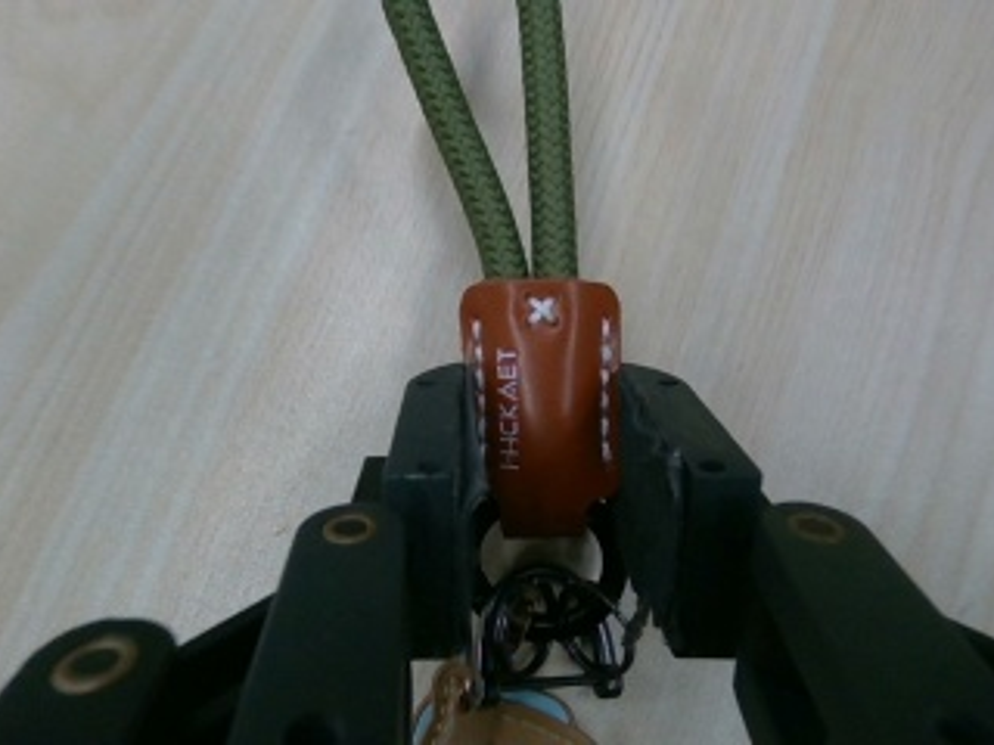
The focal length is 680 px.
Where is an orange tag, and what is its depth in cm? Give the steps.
Pixel: (538, 324)
Edges: (538, 280), (538, 535)
Size in the image = 535 − 280 = 255 px
True size ≈ 3.7 cm
Distance = focal length × true size / size in the image = 680 × 3.7 / 255 = 9.9 cm
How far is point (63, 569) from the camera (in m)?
0.115
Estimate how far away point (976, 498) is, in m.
0.119
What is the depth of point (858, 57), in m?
0.137
